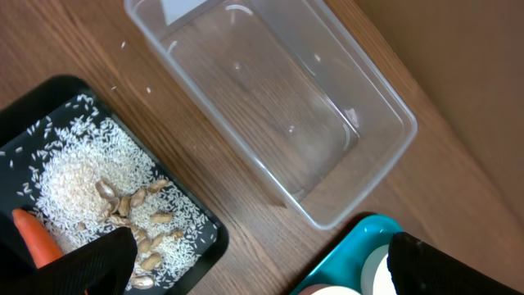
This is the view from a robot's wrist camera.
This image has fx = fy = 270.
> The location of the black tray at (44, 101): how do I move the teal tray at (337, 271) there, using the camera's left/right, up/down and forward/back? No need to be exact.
left by 35 centimetres, up by 23 centimetres, back by 8 centimetres
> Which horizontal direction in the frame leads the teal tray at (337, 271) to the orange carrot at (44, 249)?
left
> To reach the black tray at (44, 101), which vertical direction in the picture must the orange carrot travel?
up
